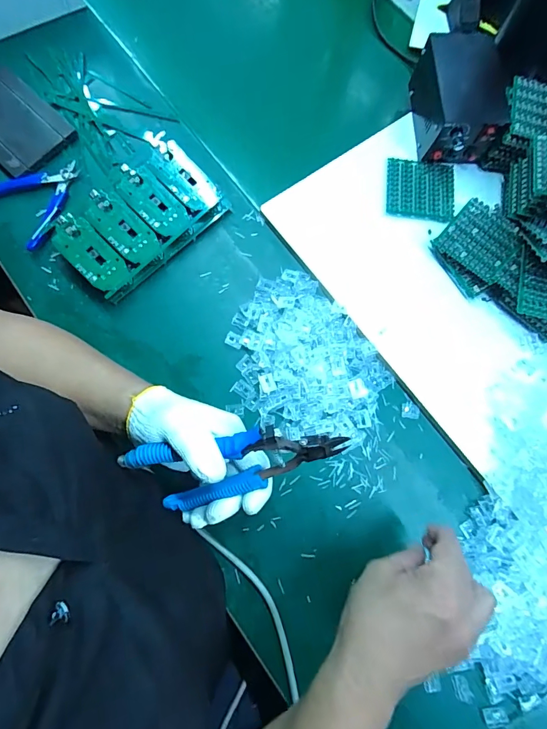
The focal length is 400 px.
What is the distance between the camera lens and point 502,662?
0.405 metres

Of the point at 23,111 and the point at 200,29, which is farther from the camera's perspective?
the point at 200,29

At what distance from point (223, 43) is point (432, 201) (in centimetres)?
46.4

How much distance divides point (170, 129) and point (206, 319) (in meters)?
0.263

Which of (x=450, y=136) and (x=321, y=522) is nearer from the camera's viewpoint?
(x=321, y=522)

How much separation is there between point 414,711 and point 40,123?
77.4 cm

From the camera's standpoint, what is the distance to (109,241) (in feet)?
1.458

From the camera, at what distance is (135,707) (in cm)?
21.8

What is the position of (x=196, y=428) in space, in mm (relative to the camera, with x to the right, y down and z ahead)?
(-65, 54, 338)

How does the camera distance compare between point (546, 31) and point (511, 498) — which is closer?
point (511, 498)

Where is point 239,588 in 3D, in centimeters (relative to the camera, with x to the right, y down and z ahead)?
(-3.5, 23.2, 42.0)

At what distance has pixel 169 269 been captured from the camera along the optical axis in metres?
0.480

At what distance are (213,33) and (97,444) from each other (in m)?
0.688

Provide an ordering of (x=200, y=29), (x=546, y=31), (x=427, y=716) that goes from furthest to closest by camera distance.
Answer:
(x=200, y=29) > (x=546, y=31) > (x=427, y=716)

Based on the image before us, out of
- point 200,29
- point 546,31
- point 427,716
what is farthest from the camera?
point 200,29

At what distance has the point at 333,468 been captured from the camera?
1.463 ft

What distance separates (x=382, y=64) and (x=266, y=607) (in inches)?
33.88

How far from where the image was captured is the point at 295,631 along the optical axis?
0.413 m

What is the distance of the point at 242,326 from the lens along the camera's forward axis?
467 mm

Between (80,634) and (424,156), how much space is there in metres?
0.595

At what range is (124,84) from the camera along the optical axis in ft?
1.683

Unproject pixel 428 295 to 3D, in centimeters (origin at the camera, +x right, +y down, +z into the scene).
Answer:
(19.3, -8.6, 50.0)

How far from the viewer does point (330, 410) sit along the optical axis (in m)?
0.442
